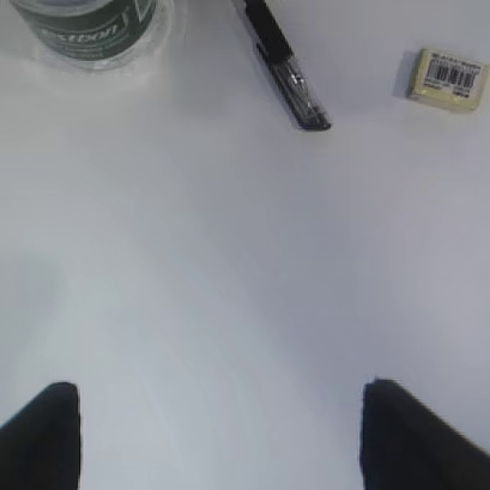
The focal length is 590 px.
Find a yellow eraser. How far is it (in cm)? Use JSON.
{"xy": [448, 80], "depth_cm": 28.0}
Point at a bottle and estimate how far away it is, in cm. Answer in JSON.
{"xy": [100, 35], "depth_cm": 22.9}
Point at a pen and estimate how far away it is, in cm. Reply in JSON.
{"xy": [273, 47], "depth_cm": 27.9}
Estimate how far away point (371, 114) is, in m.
0.287
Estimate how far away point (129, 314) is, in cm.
29.1
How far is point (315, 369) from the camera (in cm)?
29.5
